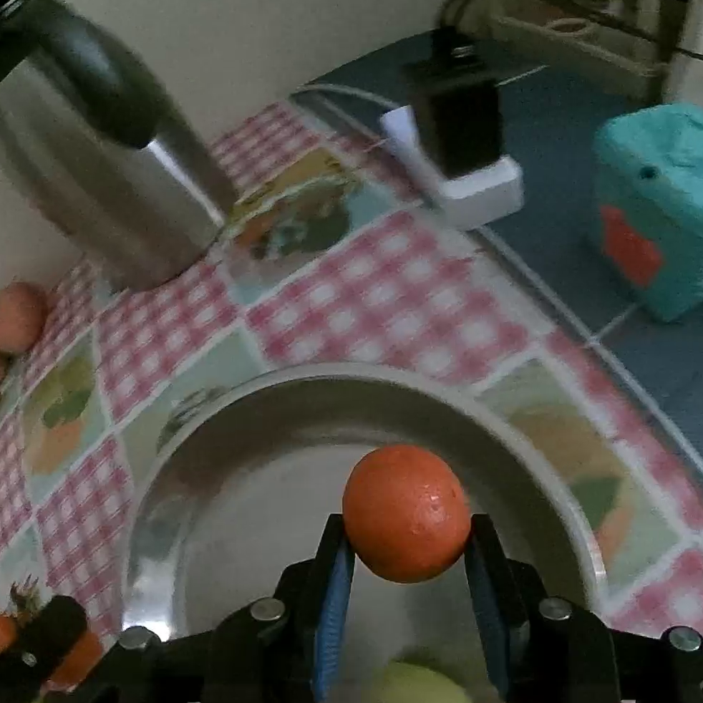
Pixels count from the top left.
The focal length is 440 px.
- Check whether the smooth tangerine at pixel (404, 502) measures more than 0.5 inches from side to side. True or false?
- true
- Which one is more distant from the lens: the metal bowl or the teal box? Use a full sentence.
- Of the metal bowl and the teal box, the one sitting further away is the metal bowl.
